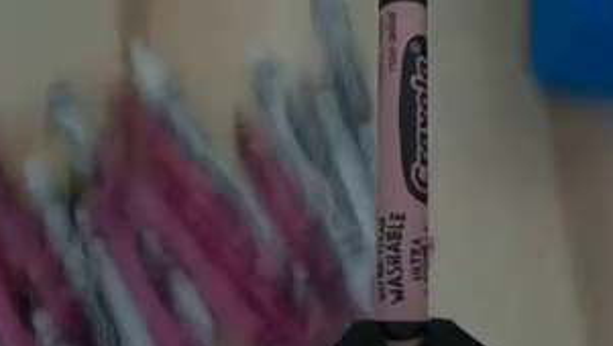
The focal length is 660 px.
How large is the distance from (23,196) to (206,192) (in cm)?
5.1

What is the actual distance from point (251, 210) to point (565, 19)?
0.10 m

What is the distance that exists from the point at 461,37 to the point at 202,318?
125mm

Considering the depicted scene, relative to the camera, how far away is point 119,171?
0.627ft

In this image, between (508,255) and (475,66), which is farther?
(475,66)

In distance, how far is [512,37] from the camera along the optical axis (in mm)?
225

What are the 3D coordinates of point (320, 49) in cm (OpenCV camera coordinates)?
(0.5, -3.9, 21.9)

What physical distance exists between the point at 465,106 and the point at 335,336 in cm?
8.7

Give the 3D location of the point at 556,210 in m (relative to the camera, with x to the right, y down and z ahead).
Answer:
(0.079, 0.012, 0.202)

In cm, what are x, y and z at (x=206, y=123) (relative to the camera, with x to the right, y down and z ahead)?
(-3.0, -1.5, 20.6)

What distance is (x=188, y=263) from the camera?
0.594ft

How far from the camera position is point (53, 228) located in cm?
18.6

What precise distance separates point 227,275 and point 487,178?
8.7 cm

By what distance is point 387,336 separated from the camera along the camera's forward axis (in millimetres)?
97

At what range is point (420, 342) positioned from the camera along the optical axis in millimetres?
96

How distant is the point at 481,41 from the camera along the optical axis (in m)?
0.22

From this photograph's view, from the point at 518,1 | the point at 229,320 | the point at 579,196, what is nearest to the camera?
the point at 229,320

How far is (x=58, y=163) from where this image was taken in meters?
0.20

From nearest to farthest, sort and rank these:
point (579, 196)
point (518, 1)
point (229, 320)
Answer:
point (229, 320), point (579, 196), point (518, 1)

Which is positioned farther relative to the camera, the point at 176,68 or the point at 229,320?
the point at 176,68

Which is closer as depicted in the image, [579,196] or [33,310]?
[33,310]

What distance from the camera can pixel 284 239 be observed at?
7.42 inches
